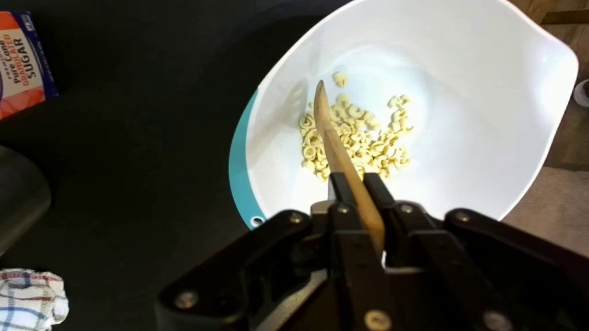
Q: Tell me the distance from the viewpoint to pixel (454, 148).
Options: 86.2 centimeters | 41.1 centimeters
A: 41.1 centimeters
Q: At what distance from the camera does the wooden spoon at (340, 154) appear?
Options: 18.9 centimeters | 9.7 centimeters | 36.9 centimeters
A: 18.9 centimeters
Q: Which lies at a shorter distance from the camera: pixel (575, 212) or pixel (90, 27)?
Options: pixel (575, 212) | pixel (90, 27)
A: pixel (90, 27)
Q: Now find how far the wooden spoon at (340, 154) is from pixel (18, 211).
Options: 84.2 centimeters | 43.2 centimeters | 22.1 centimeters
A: 43.2 centimeters
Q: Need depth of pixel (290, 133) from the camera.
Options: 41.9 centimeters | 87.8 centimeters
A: 41.9 centimeters
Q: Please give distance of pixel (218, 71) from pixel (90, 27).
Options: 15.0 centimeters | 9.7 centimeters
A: 15.0 centimeters
